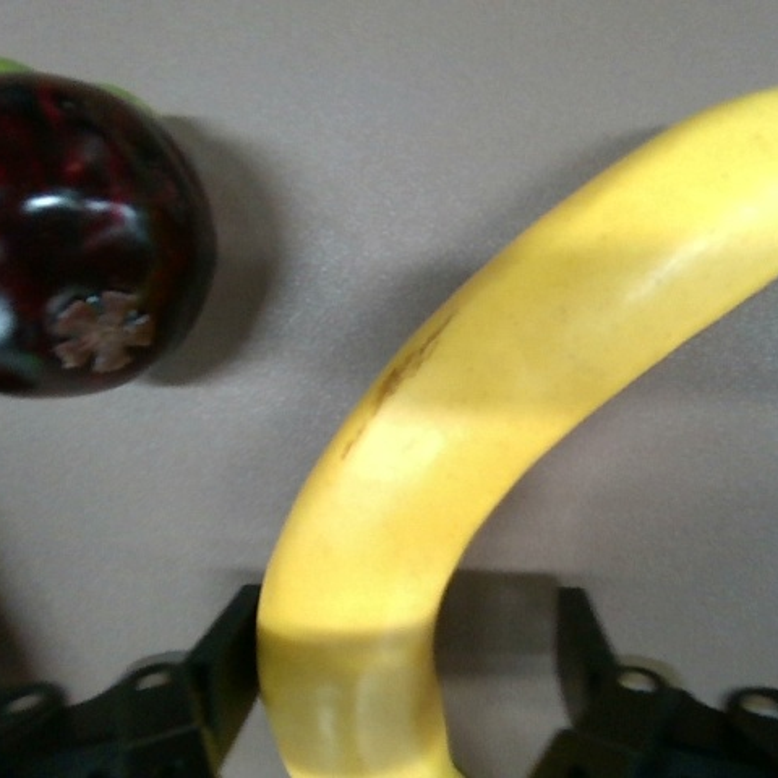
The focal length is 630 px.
Q1. Locate the dark glossy round fruit with one point. Return JSON.
A1. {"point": [51, 243]}

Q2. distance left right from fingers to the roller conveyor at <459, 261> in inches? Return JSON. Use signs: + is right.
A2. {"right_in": null}

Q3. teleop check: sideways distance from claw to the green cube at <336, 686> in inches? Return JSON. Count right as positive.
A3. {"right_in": null}

